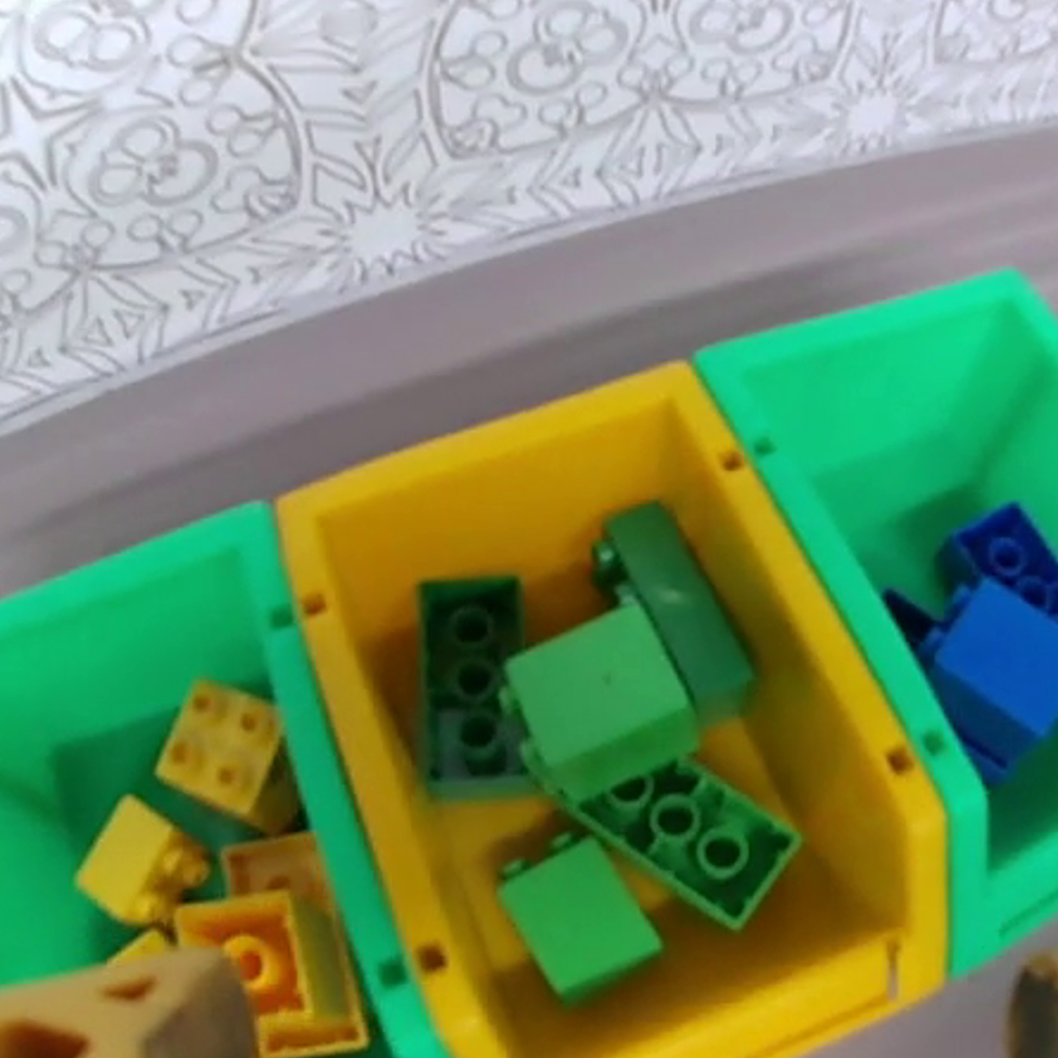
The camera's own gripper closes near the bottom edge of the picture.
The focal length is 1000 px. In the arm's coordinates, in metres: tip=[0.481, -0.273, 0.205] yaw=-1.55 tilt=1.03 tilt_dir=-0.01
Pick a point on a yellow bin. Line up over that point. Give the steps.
Yellow bin: at (493, 436)
Going straight down, the gripper lands at: (580, 1054)
Offset right in the image: about -0.025 m
Offset up in the image: about 0.152 m
Image right, in the arm's axes = (cos(yaw), sin(yaw)) = (cos(-1.55), sin(-1.55)) = (0.021, -1.000)
Image up, in the arm's axes = (-sin(yaw), cos(yaw)) = (1.000, 0.021)
Move = offset right * image right + offset up * image up = -0.025 * (0.021, -1.000) + 0.152 * (1.000, 0.021) = (0.151, 0.028) m
New position = tip + move = (0.481, -0.273) + (0.151, 0.028) = (0.632, -0.245) m
Length of the move = sqrt(0.151^2 + 0.028^2) = 0.154 m
Lined up already (within 0.02 m)? 0.154 >= 0.02, so no
